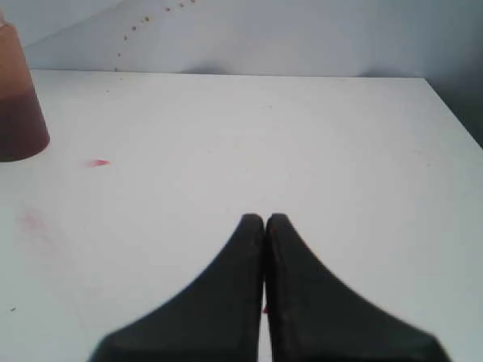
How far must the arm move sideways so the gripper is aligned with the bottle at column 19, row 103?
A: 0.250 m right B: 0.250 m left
B

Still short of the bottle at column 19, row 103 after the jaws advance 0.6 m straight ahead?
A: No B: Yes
A

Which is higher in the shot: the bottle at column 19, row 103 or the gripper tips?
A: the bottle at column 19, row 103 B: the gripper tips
A

